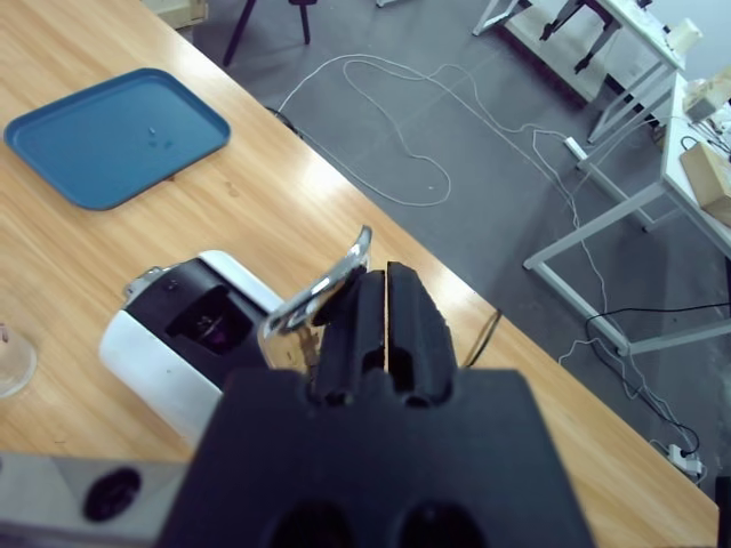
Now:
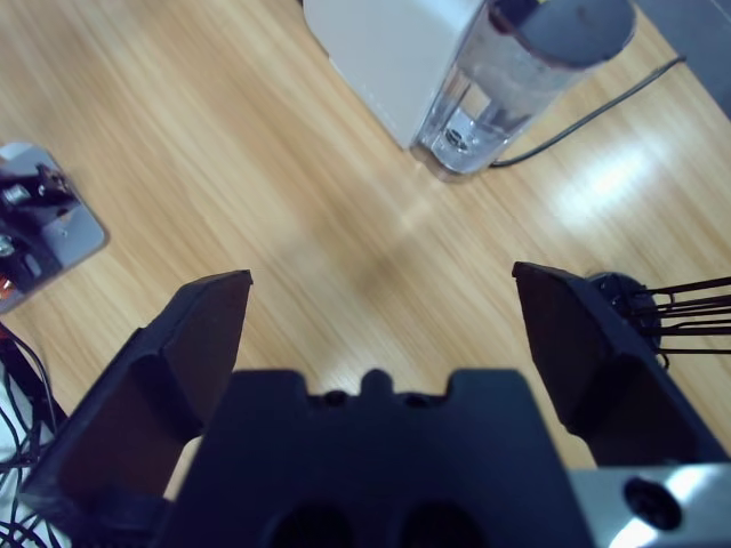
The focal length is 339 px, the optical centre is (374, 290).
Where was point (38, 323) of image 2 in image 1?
out of view
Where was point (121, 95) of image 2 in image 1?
out of view
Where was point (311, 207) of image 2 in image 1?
out of view
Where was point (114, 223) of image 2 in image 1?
out of view
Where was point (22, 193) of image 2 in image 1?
out of view
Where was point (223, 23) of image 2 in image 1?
[67, 437]
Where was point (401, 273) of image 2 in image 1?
out of view
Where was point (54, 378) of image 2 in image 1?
out of view
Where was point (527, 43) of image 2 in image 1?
out of view
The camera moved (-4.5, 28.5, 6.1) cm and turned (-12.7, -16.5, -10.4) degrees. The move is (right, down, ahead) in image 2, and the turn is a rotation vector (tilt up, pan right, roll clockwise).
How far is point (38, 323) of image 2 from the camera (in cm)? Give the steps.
In image 1: out of view, so can't triangulate
Depth ≈ 27.2 cm
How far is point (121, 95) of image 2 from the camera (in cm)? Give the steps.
In image 1: out of view, so can't triangulate
Depth ≈ 31.1 cm
